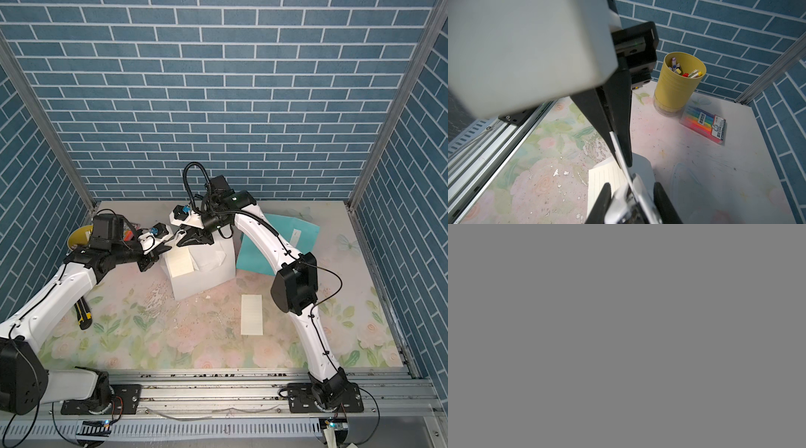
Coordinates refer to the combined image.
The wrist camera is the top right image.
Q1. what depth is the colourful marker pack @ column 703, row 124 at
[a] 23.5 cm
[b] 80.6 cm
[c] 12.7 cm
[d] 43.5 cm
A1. d

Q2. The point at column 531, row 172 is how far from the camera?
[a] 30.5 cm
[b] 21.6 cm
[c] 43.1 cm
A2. a

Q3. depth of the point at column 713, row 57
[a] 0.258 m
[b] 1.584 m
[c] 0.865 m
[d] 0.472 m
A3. d

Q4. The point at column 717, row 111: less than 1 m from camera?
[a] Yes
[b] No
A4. a

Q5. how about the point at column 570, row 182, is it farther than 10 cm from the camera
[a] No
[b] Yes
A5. b

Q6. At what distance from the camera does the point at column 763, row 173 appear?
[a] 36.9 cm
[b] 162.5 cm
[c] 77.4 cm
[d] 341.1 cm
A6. a

